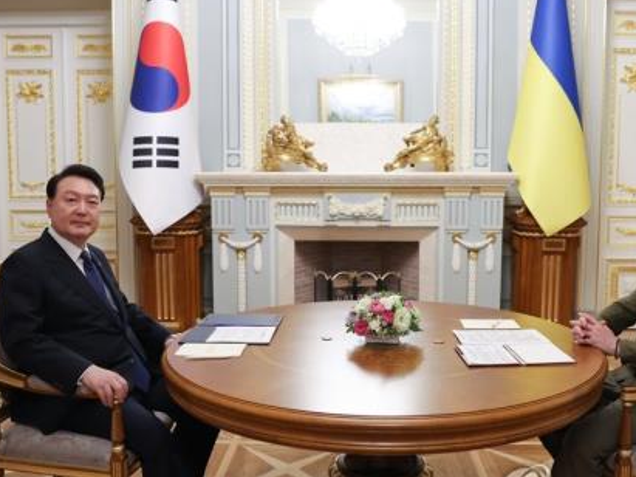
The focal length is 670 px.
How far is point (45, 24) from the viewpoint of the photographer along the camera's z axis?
507 cm

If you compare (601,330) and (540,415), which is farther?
(601,330)

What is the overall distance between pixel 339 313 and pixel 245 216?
85.9 inches

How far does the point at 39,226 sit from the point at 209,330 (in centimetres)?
376

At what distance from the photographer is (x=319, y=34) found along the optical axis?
4.44 m

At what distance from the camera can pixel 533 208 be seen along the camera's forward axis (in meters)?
4.02

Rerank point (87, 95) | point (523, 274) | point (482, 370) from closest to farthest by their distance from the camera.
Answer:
1. point (482, 370)
2. point (523, 274)
3. point (87, 95)

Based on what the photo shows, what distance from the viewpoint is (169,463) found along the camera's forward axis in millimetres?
1746

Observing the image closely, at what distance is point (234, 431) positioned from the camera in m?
1.39

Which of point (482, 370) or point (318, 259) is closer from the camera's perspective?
point (482, 370)

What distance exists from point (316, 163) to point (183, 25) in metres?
1.24

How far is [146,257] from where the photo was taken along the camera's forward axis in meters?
4.35

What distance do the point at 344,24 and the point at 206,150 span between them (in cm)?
124

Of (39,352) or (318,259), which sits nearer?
(39,352)

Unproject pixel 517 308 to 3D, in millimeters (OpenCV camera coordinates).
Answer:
(1301, 459, 4244)

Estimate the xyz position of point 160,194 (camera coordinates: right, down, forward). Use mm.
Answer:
(-963, -271, 4182)

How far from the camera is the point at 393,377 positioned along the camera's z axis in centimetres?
154

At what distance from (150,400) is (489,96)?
3.12 m

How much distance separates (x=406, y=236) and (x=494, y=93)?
3.65 ft

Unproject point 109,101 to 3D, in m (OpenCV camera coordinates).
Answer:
(-1.52, -1.00, 5.03)

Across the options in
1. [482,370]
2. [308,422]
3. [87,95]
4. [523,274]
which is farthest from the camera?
[87,95]

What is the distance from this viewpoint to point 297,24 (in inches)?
176

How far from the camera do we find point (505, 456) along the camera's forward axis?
2.64 metres
